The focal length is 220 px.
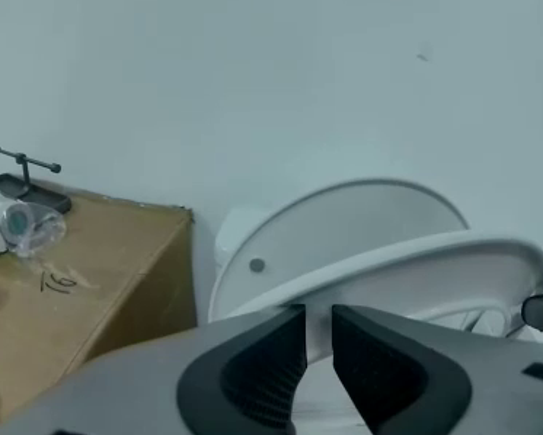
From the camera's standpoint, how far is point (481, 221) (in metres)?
0.428

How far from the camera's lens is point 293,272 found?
21.5cm

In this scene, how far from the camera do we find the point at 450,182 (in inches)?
15.42

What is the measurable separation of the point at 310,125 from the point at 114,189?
414 mm

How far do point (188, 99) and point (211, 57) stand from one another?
83mm

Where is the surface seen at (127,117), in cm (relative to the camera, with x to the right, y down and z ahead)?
(-27.8, -18.0, 36.9)

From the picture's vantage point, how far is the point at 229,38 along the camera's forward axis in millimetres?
311

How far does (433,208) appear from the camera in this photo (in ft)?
0.631

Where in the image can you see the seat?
(466, 261)

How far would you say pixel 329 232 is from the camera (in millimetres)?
203

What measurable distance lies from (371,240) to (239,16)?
1.341 ft

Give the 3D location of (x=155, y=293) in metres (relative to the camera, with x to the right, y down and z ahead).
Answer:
(-0.172, 0.110, 0.310)

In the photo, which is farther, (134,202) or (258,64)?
(134,202)

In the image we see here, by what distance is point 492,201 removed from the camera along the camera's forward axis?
0.403m

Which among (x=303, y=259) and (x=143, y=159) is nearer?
(x=303, y=259)

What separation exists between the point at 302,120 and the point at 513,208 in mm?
668

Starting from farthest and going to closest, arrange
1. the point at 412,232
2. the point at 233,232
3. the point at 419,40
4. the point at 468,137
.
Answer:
the point at 468,137 > the point at 419,40 > the point at 233,232 > the point at 412,232

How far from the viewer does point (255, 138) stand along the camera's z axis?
1.243 feet
